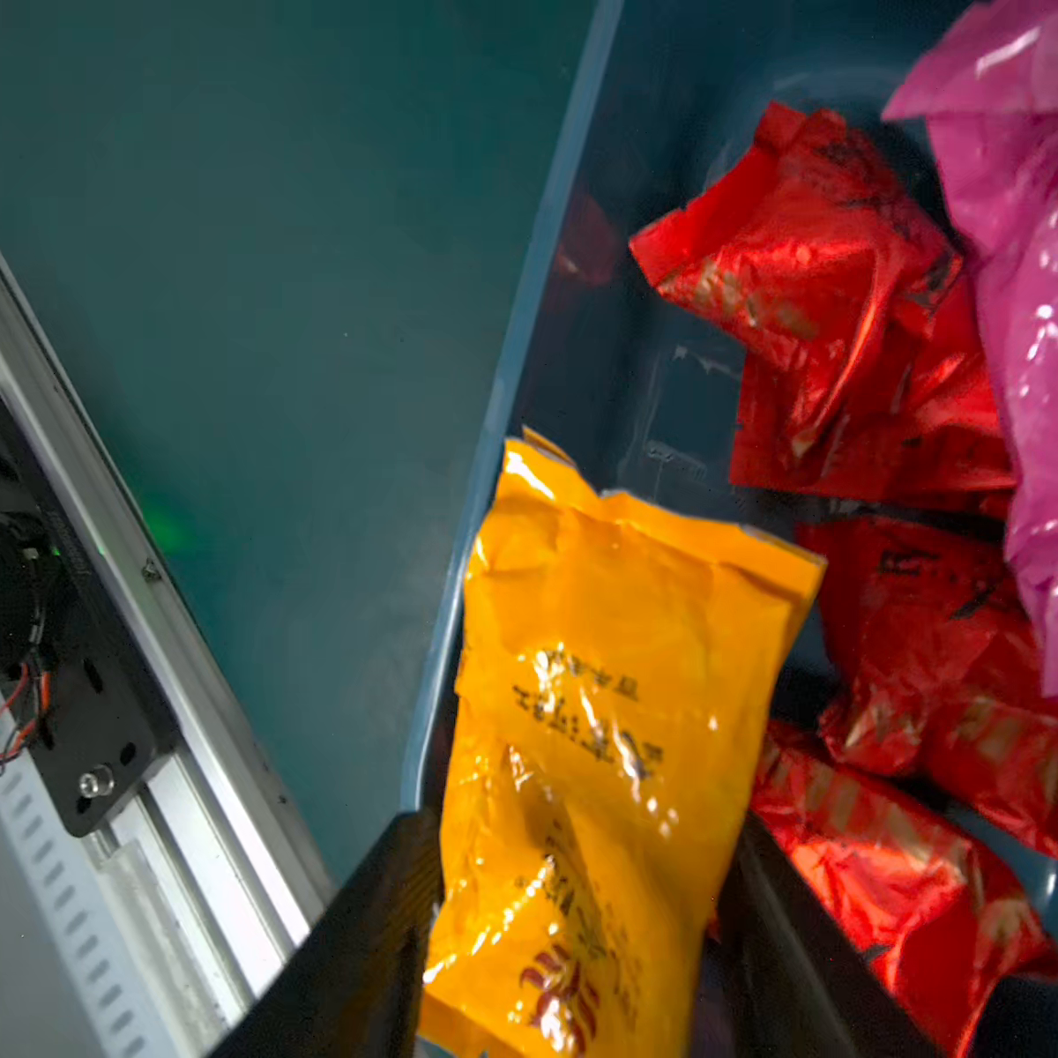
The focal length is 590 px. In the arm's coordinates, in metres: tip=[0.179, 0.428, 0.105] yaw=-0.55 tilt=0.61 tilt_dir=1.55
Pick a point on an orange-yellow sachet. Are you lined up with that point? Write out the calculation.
Orange-yellow sachet: at (599, 696)
Spot straight below the gripper: (543, 863)
Gap right in the picture ≈ 0.010 m
Gap up in the picture ≈ 0.026 m
Picture right, in the arm's axes = (cos(yaw), sin(yaw)) = (cos(-0.55), sin(-0.55)) = (0.853, -0.523)
Picture up, in the arm's axes = (-sin(yaw), cos(yaw)) = (0.523, 0.853)
Move = gap right × picture right + gap up × picture up = 0.010 × (0.853, -0.523) + 0.026 × (0.523, 0.853) = (0.022, 0.017) m
Target = tip + move = (0.179, 0.428) + (0.022, 0.017) = (0.201, 0.445) m
Length of the move = √(0.022² + 0.017²) = 0.028 m
Lined up (within 0.02 m)? 0.028 ≥ 0.02, so no
